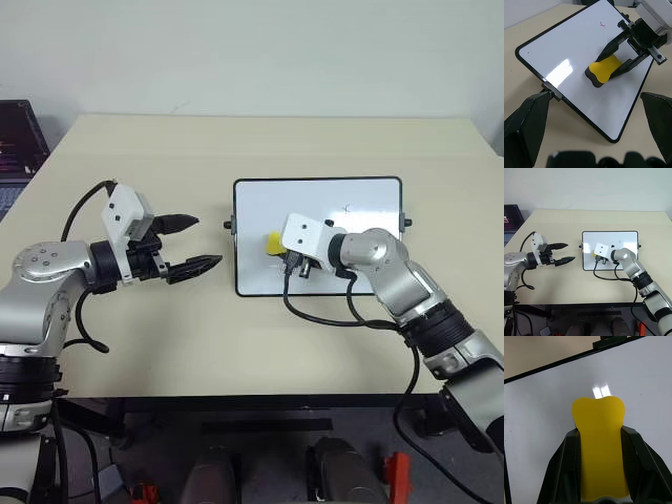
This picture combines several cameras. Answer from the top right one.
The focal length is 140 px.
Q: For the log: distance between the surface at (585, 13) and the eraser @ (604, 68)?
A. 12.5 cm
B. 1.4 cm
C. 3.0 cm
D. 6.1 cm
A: A
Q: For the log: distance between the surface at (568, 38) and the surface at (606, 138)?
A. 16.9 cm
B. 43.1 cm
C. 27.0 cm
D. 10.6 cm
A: A
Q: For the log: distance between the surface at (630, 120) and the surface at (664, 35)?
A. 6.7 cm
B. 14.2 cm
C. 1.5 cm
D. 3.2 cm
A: B
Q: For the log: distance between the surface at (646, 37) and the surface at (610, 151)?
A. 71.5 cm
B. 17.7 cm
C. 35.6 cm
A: B
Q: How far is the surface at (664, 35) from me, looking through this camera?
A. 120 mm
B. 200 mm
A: B
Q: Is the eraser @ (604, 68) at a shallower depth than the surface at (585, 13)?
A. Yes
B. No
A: A
